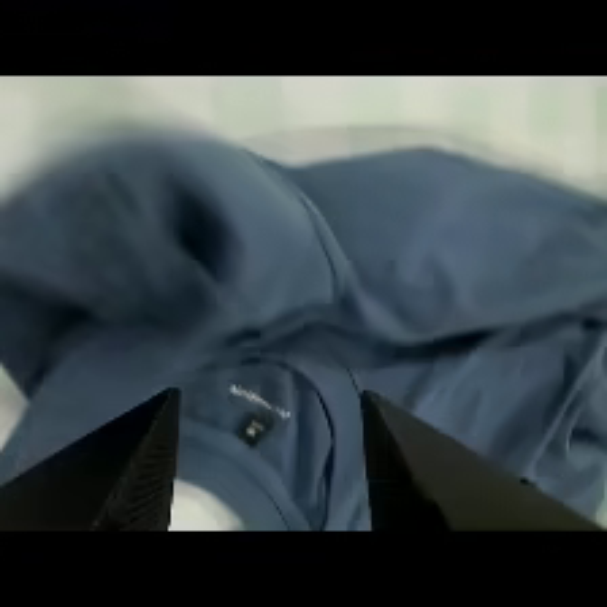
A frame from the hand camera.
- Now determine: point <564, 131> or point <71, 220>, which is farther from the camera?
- Point <564, 131>
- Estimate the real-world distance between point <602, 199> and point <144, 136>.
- About 13.8 inches
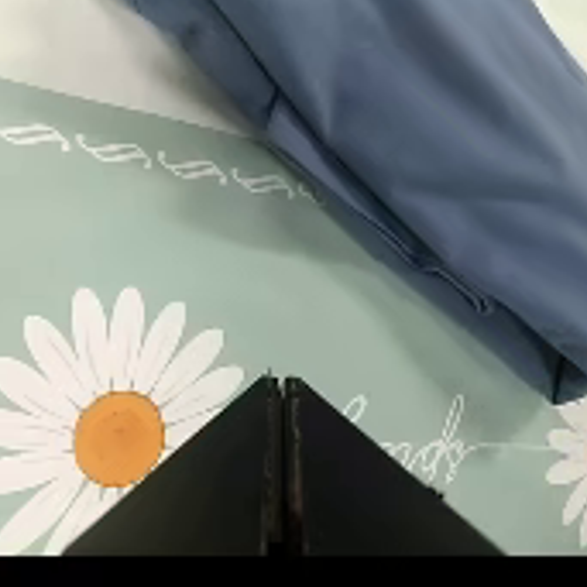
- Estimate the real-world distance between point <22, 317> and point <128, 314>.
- About 1.6 inches
